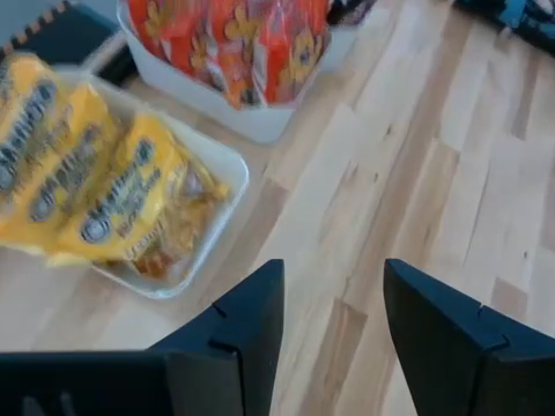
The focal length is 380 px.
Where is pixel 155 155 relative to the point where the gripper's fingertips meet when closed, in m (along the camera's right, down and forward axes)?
(-0.120, -0.065, 0.217)

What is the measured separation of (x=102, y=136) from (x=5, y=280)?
0.156 meters

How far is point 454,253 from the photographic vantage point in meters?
0.431

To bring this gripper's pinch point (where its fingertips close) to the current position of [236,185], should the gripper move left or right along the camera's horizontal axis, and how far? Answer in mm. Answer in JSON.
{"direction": "left", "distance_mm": 54}

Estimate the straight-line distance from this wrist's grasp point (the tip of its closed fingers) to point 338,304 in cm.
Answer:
28.9

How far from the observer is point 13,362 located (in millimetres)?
36

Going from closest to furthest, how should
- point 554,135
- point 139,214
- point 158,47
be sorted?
point 139,214
point 158,47
point 554,135

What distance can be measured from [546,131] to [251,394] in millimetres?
651

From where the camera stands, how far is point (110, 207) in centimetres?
29.8

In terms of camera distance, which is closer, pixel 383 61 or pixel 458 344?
pixel 458 344

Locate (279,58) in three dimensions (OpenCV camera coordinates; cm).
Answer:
(0.2, -12.6, 31.6)

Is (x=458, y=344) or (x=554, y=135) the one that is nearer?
(x=458, y=344)

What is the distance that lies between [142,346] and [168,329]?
2.4 centimetres

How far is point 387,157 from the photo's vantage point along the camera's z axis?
1.538 feet

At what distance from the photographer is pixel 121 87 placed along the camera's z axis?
433 mm

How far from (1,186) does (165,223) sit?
11.5 centimetres

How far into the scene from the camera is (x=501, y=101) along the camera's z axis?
0.551 metres

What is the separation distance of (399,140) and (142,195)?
1.080 feet

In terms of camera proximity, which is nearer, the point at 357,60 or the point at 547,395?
the point at 547,395

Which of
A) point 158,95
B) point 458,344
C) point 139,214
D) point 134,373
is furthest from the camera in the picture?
point 158,95

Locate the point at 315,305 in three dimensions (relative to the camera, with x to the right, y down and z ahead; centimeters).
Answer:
(3.8, 9.9, 37.8)

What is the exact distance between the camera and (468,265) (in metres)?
0.429

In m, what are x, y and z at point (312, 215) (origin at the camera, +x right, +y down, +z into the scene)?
(0.040, 0.008, 0.417)

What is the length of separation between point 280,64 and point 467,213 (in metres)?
0.303

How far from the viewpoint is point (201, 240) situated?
1.176 ft

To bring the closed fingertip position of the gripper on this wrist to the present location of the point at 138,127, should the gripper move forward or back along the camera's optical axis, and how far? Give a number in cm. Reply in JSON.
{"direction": "forward", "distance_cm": 21.1}

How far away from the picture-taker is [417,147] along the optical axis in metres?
0.485
